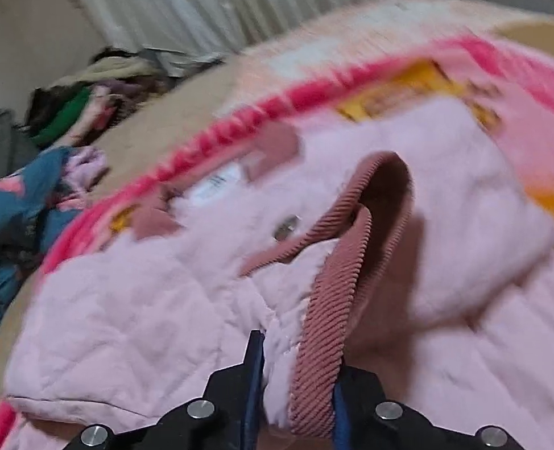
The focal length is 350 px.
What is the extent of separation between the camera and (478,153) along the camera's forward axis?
202 mm

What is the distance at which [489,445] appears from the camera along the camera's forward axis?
0.056 m

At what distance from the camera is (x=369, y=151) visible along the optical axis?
260mm

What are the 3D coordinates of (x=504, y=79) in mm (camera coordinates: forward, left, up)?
(341, -278, 189)

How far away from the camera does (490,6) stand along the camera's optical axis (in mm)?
649

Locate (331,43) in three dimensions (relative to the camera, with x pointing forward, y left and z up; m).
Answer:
(0.863, -0.144, 0.504)

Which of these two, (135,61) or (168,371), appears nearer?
(168,371)

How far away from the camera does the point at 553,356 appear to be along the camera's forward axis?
0.115 meters

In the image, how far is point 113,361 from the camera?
0.184 m

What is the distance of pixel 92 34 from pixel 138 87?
801 mm

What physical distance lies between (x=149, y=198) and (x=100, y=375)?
1.005 feet

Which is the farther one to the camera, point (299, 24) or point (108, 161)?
point (299, 24)

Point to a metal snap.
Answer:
(285,227)

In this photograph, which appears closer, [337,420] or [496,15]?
[337,420]

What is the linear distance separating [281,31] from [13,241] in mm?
2265

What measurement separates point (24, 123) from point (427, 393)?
2500mm

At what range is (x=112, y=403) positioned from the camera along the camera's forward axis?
6.37 inches

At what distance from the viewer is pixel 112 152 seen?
3.890ft
